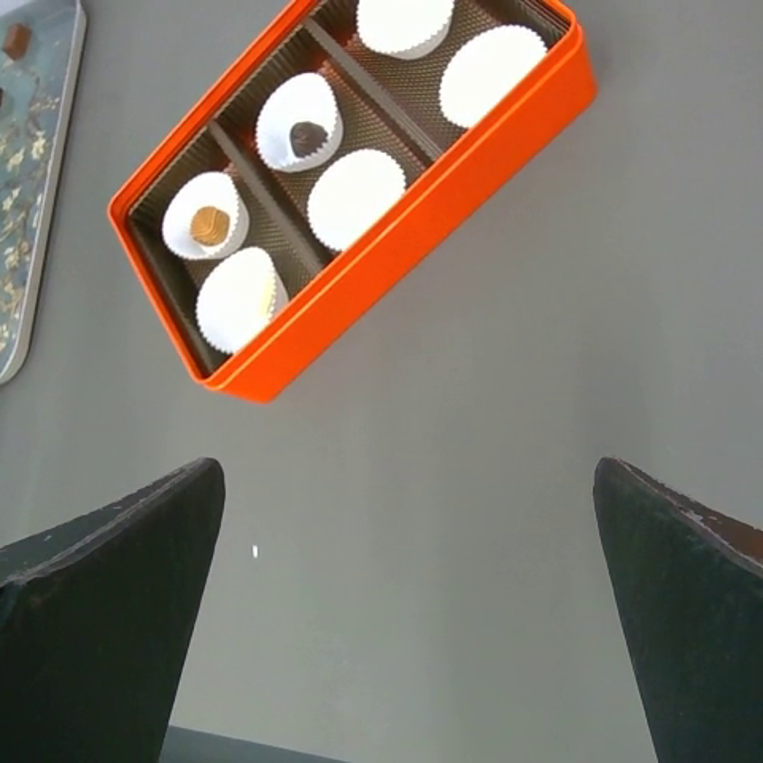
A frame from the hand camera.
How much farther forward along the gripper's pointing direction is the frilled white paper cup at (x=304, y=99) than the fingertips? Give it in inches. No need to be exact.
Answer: Close to 15 inches.
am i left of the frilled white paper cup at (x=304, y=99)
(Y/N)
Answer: N
